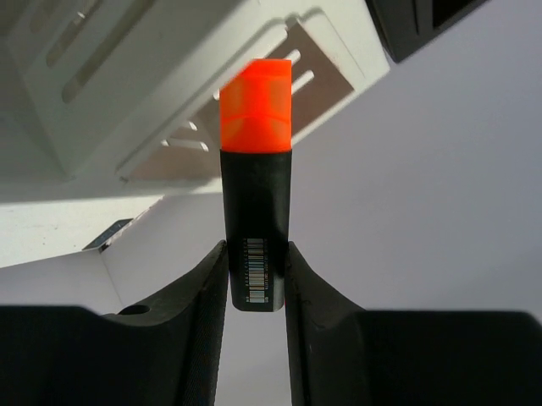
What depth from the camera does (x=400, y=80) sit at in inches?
15.72

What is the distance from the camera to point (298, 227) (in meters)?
0.468

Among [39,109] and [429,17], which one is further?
[429,17]

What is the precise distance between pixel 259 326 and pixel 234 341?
57 mm

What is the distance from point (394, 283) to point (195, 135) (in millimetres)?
345

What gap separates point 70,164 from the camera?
92 millimetres

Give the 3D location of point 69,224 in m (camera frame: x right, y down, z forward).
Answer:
(-0.272, 0.022, 0.442)

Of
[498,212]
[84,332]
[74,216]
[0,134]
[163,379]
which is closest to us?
[84,332]

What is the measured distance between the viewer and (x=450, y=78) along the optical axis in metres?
0.377

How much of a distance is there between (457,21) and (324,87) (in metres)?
0.059

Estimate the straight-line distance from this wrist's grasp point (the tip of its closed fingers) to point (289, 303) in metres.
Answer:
0.043

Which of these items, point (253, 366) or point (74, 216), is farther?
point (253, 366)

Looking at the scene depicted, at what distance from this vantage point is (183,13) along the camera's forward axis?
7.3 cm

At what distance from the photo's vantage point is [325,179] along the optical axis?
44.7cm

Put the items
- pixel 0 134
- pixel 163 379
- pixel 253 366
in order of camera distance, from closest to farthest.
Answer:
pixel 163 379, pixel 0 134, pixel 253 366

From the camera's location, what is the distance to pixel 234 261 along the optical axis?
139mm

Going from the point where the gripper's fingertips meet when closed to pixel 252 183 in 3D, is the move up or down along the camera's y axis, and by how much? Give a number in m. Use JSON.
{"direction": "up", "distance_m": 0.026}

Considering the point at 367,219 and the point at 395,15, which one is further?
the point at 367,219

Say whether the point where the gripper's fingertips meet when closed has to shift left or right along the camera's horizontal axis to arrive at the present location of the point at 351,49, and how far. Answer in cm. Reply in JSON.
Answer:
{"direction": "right", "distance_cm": 3.3}

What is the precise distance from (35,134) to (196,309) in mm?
65

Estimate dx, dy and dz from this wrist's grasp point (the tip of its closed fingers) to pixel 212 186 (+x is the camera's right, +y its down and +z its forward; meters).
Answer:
(-0.023, -0.027, 0.014)

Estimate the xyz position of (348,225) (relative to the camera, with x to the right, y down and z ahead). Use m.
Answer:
(0.102, 0.023, 0.438)

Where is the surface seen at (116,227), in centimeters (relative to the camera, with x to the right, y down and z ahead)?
(-25.4, 3.1, 54.2)

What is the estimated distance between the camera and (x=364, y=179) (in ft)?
1.394

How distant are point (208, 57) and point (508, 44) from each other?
412 mm

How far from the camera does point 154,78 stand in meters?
0.078

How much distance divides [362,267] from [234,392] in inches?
11.96
